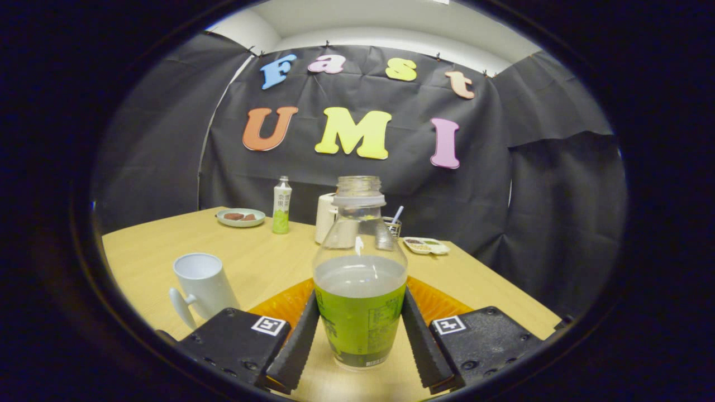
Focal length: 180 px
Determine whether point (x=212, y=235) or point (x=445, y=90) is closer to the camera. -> Point (x=212, y=235).
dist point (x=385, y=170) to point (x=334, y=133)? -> ~31.2 centimetres.
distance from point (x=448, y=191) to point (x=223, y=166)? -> ~120.5 centimetres.
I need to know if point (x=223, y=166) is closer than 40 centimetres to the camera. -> No.
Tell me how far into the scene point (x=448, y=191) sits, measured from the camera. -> ~81.2 centimetres.
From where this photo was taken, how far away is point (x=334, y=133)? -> ~78.3 centimetres.
